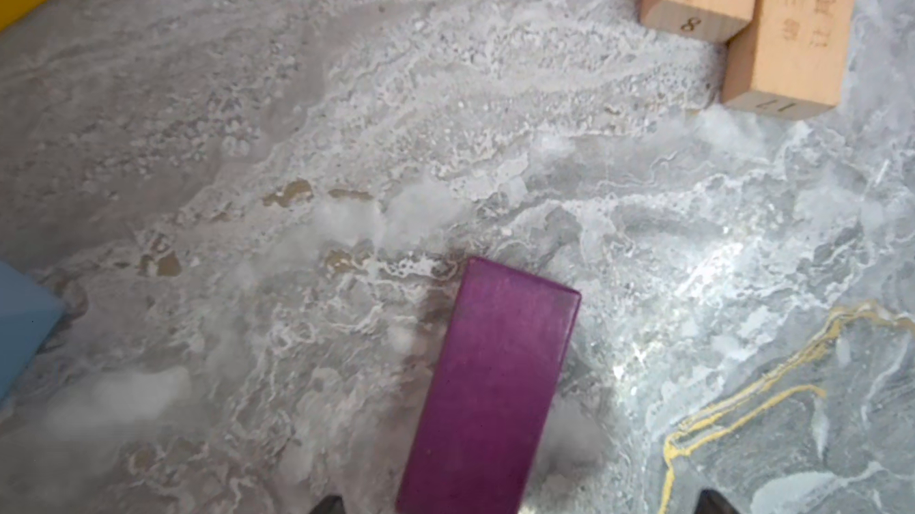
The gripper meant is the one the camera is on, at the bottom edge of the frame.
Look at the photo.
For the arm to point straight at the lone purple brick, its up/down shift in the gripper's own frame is 0.011 m up.
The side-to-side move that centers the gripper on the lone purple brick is 0.008 m to the left.
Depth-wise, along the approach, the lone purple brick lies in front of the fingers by 0.020 m.
